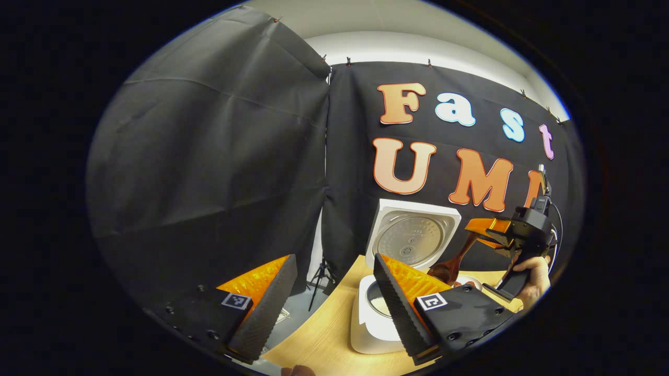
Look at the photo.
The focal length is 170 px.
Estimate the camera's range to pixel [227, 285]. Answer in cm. 8 cm
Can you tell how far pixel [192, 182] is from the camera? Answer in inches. 12 in
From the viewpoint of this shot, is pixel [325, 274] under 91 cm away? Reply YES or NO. NO
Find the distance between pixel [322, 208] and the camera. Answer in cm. 100 cm
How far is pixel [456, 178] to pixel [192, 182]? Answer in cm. 98 cm
